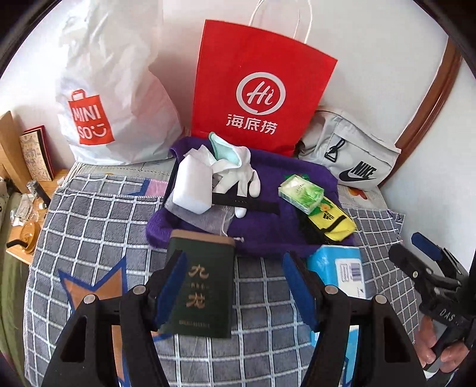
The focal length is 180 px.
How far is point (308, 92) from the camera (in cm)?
25.9
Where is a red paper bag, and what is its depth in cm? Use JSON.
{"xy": [260, 84], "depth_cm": 25.1}
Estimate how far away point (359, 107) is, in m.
0.38
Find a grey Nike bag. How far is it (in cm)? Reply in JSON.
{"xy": [338, 143], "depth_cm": 35.2}
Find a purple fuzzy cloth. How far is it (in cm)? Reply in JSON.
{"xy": [268, 234], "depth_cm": 29.6}
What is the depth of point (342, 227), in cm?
28.1
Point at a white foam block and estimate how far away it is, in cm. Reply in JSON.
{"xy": [192, 190], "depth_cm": 24.9}
